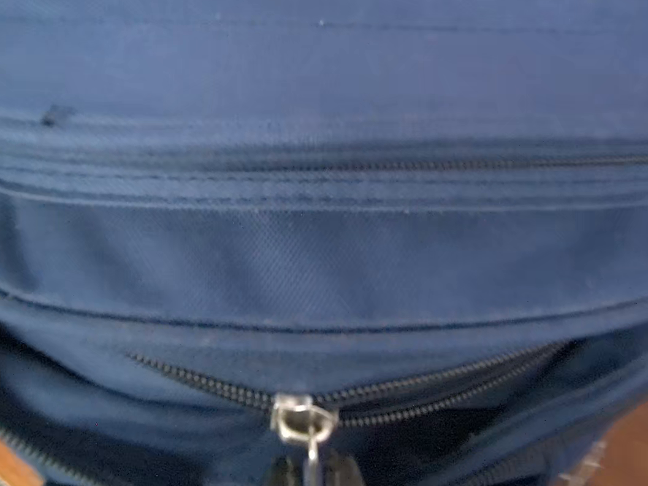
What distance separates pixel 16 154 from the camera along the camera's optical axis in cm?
7.4

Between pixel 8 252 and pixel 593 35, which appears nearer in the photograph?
pixel 8 252

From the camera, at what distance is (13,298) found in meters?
0.080

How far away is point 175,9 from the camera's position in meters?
0.085

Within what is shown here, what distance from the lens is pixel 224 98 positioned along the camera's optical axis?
78mm

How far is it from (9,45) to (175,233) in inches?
2.04

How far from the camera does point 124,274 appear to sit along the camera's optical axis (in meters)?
0.080

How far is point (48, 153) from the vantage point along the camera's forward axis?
0.240 ft

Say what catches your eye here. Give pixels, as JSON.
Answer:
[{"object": "silver slider", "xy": [301, 418]}]

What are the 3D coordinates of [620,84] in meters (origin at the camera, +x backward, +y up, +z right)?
(-0.097, 0.032, 0.064)

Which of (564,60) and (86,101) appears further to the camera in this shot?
(564,60)

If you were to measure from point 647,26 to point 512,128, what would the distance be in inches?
2.07

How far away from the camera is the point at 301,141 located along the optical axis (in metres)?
0.076

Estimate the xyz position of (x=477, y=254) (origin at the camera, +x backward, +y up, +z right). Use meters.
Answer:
(-0.091, -0.002, 0.032)

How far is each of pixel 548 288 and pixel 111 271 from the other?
9.2cm

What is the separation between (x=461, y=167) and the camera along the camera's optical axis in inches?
3.38

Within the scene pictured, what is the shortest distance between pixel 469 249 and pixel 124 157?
72 millimetres
